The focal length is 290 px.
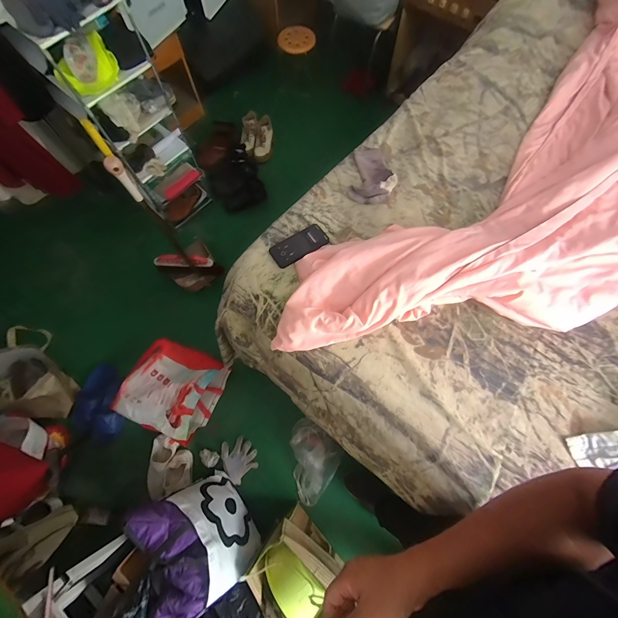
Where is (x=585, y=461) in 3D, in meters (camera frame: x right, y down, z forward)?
(0.603, 0.333, 0.640)

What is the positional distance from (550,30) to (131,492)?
2.81 metres

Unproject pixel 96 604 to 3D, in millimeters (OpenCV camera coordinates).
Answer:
(-766, 1064, 1058)

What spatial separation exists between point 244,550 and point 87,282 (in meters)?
1.95

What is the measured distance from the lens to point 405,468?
28.15 inches

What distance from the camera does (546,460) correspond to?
65.1 centimetres

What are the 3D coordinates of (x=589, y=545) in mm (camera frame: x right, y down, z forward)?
(298, 252, 313)

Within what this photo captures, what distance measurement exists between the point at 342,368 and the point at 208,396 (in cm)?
91.1

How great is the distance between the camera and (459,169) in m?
0.93

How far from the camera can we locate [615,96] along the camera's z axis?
3.312 feet

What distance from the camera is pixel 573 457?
64.9cm

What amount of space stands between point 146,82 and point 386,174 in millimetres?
1035

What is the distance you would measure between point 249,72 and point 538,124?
6.096 ft

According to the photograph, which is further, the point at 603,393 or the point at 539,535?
the point at 603,393

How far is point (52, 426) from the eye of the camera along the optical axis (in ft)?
4.41

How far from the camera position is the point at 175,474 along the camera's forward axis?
1.24 metres

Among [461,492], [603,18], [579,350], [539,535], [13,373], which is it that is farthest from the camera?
[13,373]

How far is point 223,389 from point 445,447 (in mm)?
1030

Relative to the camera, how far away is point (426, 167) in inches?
36.44

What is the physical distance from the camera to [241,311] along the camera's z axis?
839 mm

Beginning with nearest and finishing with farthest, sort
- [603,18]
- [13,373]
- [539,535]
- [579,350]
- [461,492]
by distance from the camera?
[539,535] → [461,492] → [579,350] → [603,18] → [13,373]

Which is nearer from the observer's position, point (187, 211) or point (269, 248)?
point (269, 248)

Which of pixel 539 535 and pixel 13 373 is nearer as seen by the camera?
pixel 539 535
